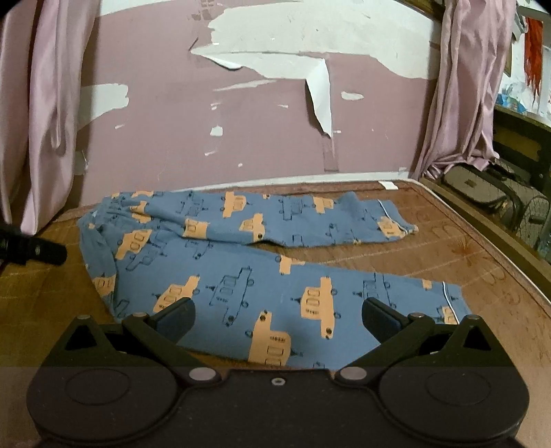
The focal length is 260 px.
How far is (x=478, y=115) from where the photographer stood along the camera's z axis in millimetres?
506

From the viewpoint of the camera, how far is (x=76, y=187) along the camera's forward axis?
0.456m

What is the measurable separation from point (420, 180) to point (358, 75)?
35.4 cm

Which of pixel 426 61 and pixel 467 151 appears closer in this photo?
pixel 426 61

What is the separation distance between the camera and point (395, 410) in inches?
1.59

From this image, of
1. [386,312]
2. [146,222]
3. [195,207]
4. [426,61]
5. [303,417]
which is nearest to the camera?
[303,417]

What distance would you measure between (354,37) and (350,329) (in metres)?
0.624

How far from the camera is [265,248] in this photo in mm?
392

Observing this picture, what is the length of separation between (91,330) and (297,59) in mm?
593

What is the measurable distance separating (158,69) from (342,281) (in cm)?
52.4

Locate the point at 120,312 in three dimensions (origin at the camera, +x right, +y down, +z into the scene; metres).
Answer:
(-0.194, 0.091, 0.259)

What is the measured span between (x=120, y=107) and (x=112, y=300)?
401 mm

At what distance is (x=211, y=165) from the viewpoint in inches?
21.60

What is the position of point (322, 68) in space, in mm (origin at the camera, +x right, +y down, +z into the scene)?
(98, -385, 488)

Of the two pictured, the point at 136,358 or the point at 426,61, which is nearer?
the point at 136,358

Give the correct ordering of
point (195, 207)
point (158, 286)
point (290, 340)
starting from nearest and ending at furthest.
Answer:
point (290, 340) < point (158, 286) < point (195, 207)

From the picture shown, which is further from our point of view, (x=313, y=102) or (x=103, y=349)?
(x=313, y=102)

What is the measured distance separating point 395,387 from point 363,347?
0.764 feet

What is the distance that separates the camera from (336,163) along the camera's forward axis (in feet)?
2.104

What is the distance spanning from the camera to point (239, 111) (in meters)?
0.502

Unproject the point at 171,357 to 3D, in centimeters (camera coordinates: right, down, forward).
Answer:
(-3.0, 3.3, 6.1)

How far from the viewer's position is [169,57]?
1.286ft

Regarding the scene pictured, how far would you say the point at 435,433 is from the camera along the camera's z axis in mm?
32
